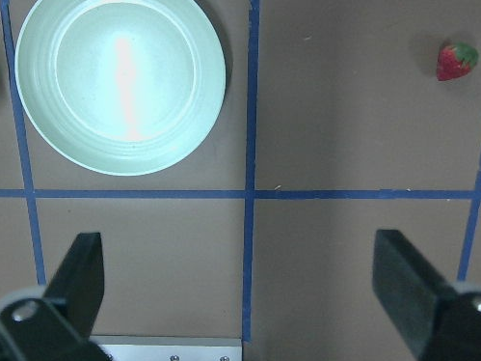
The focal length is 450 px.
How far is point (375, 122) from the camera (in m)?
0.453
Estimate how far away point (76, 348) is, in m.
0.080
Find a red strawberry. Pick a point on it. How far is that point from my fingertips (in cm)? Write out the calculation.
Where the fingertips would meet: pixel (238, 239), depth: about 15.9 cm
Red strawberry: pixel (458, 58), depth: about 40.3 cm
Ahead = object depth - fingertip depth = 40.3 - 15.9 = 24.4 cm
Right of the fingertips: about 21.5 cm
Down from the fingertips: about -10.3 cm
Straight-line distance = sqrt(ahead^2 + right^2 + down^2) = sqrt(24.4^2 + 21.5^2 + (-10.3)^2) = 34.1 cm
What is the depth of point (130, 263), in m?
0.515
